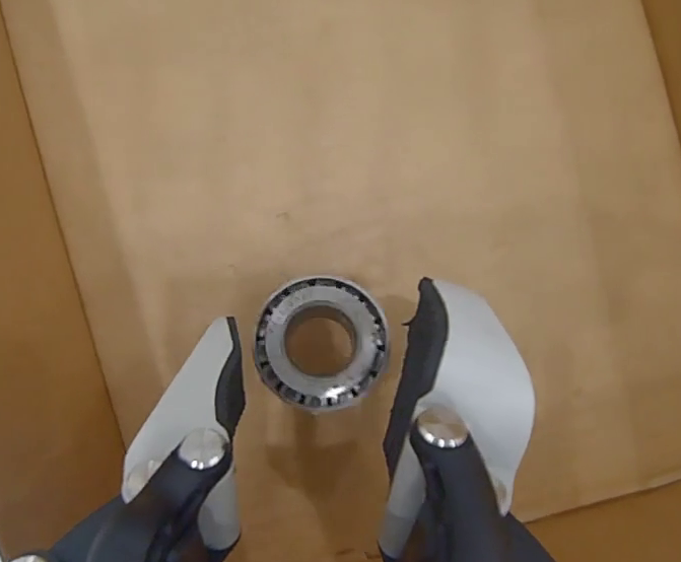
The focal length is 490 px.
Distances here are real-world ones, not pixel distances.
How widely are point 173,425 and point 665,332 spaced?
5.84 inches

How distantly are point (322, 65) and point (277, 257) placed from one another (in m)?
0.062

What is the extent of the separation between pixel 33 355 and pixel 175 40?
10.8 centimetres

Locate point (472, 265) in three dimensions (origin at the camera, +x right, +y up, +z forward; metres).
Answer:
(0.040, 0.005, 0.156)

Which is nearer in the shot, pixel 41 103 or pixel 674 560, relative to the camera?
pixel 674 560

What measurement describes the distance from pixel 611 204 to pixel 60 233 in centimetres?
17.8

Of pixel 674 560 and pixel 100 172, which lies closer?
pixel 674 560

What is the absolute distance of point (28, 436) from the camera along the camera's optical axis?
4.63 inches

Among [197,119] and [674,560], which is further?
[197,119]

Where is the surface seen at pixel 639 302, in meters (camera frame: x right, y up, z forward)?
(0.092, -0.007, 0.154)

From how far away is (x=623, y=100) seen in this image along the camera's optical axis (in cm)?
15.3

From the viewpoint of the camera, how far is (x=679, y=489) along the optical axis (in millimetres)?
150

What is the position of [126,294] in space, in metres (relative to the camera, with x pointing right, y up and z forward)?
(-0.073, -0.004, 0.160)

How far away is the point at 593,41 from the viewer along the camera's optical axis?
0.501 ft

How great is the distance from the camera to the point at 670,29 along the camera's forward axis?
0.475ft

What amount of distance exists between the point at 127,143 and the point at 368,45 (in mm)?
84

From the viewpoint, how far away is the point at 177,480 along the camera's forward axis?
0.258 feet

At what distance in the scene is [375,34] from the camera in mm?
155

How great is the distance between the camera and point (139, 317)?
0.524ft

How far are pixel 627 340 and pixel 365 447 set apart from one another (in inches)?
3.52

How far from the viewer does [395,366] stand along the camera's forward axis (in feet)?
0.516
